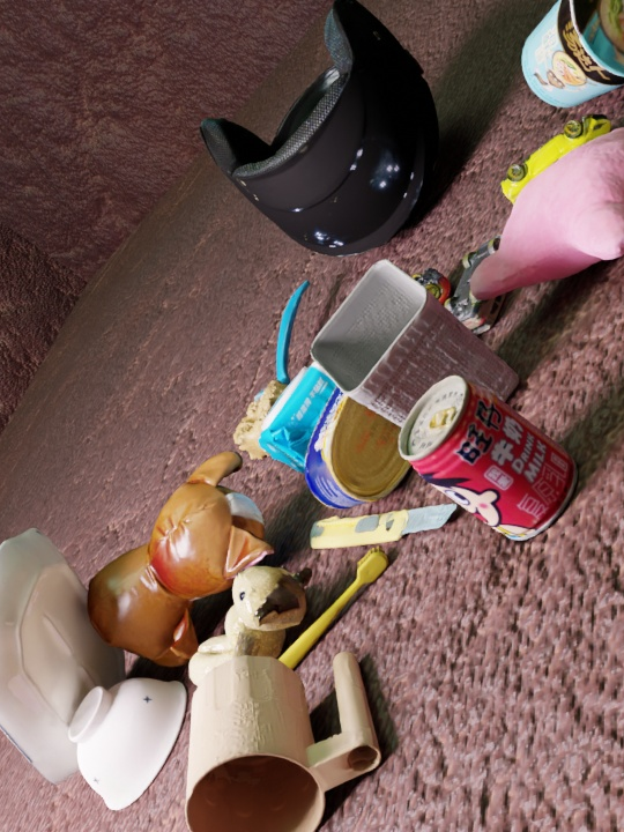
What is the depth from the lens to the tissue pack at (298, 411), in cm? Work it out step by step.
Edge pixels: (317, 365), (277, 461)
True size parallel to the image plane: about 9.3 cm
Size in pixels = sqrt((317 - 277)^2 + (461 - 365)^2) = 104 px
Focal length: about 1060 px
Distance from the camera = focal length * true size / size in pixels = 1060 * 9.3 / 104 = 94.8 cm
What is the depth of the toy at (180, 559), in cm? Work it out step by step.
Edge pixels: (241, 461), (90, 621)
True size parallel to the image plane: about 19.4 cm
Size in pixels = sqrt((241 - 90)^2 + (621 - 461)^2) = 220 px
Distance from the camera = focal length * true size / size in pixels = 1060 * 19.4 / 220 = 93.5 cm
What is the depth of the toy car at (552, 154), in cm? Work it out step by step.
Edge pixels: (501, 191), (604, 115)
True size parallel to the image plane: about 10.7 cm
Size in pixels = sqrt((604 - 501)^2 + (191 - 115)^2) = 128 px
Distance from the camera = focal length * true size / size in pixels = 1060 * 10.7 / 128 = 88.6 cm
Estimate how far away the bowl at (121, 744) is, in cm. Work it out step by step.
Edge pixels: (126, 679), (126, 807)
True size parallel to the image plane: about 11.1 cm
Size in pixels = 807 - 679 = 128 px
Distance from the camera = focal length * true size / size in pixels = 1060 * 11.1 / 128 = 91.9 cm
